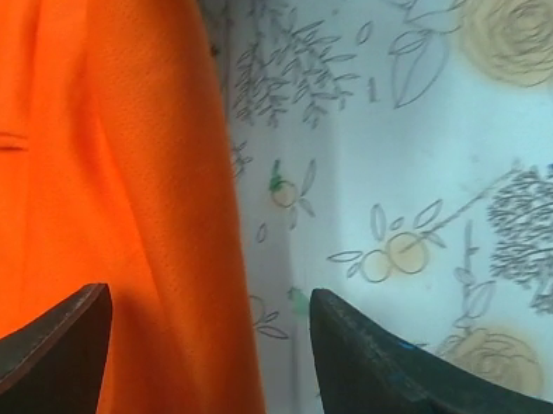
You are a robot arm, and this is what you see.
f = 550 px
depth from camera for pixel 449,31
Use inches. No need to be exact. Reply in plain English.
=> The z-distance from the camera to pixel 449,31 is 7 inches.
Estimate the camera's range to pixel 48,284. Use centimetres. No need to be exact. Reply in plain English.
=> The camera sees pixel 48,284 at a depth of 16 centimetres.
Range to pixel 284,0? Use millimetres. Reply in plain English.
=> The distance from the camera to pixel 284,0 is 188 millimetres.
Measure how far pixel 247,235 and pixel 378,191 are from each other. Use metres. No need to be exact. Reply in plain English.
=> The actual distance between pixel 247,235 and pixel 378,191 is close to 0.04 metres.
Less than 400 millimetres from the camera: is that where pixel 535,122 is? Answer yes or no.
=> Yes.
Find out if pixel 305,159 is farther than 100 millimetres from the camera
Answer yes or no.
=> Yes.
